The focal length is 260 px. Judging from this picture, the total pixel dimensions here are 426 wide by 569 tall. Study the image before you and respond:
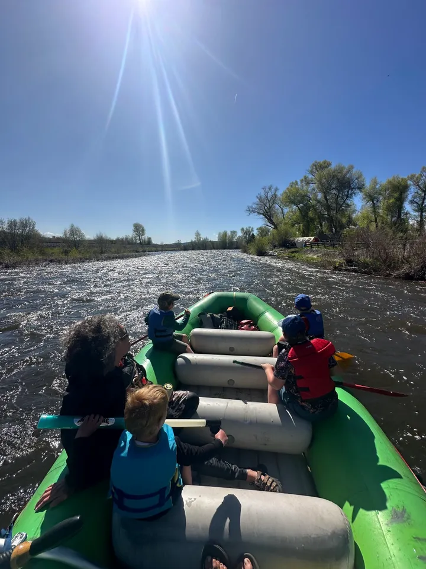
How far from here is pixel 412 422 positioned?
11.6 feet

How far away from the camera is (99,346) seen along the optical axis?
1635 millimetres

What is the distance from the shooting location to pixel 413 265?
12.5 m

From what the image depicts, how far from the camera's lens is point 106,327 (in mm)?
1725

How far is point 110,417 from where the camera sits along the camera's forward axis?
168 centimetres

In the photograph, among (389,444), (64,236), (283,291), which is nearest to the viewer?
(389,444)

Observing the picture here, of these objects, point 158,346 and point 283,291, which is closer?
point 158,346

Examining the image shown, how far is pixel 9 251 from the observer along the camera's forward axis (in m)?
24.4

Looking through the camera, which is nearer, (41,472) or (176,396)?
(176,396)

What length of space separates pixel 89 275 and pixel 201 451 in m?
17.7

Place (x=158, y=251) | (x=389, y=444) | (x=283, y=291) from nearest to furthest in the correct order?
(x=389, y=444) → (x=283, y=291) → (x=158, y=251)

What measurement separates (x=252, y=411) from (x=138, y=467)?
138 centimetres

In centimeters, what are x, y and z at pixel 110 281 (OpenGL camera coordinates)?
(-604, 16, -1527)

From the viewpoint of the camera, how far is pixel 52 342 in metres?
6.50

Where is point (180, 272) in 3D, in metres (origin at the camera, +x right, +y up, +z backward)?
(-2.42, 0.87, -19.52)

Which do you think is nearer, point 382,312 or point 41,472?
point 41,472

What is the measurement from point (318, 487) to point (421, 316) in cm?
794

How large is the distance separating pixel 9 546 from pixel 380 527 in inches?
77.3

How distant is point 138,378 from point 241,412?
1047 millimetres

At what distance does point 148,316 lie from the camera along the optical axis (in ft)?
12.8

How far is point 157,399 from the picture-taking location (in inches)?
55.1

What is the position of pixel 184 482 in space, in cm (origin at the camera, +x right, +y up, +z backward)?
(-21, -147, -193)

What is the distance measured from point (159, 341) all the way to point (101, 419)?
2.13m
